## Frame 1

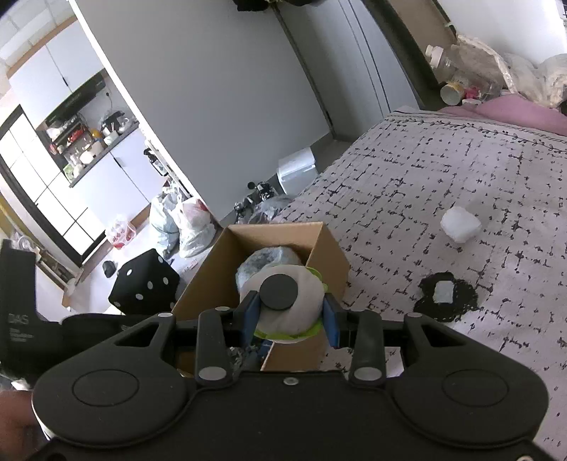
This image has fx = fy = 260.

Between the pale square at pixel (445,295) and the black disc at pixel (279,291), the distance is 18.8 centimeters.
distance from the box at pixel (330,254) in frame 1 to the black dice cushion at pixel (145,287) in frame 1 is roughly 103.5 centimeters
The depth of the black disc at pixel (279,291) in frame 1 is 13.3 centimeters.
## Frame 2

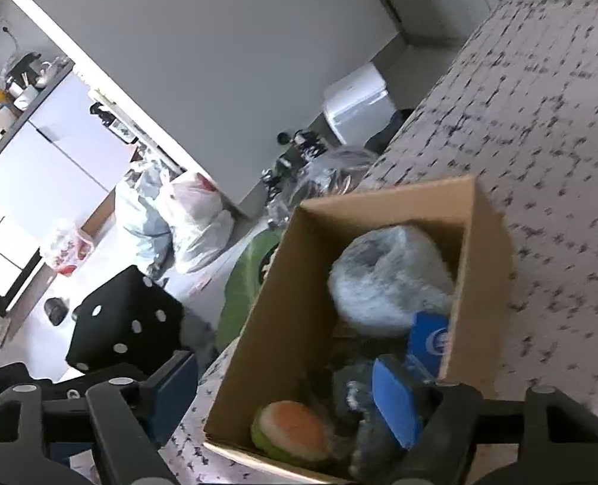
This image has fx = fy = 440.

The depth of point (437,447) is 6.8 centimeters.
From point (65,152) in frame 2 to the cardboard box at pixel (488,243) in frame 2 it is 234.6 centimeters.
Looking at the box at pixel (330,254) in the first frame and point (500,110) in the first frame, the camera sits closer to the box at pixel (330,254) in the first frame.
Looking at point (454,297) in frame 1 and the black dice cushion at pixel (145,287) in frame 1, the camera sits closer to point (454,297) in frame 1.
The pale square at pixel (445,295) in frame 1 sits 22.6 centimeters from the camera.
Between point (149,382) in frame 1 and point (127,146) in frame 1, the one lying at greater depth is point (127,146) in frame 1.
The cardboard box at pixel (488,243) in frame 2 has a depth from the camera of 25.9 centimeters.
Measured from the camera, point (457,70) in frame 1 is 50.9 centimeters away.
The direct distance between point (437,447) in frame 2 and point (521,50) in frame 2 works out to 50.3 centimeters.
